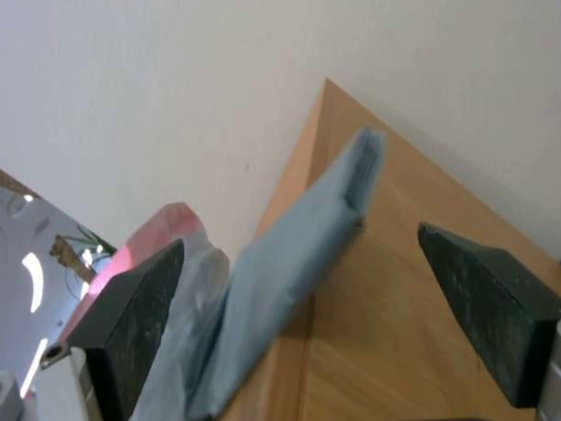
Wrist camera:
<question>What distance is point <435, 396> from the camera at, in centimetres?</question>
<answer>13.5 cm</answer>
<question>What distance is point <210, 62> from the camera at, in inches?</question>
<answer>16.4 in</answer>
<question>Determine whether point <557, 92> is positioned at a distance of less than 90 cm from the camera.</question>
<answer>Yes</answer>
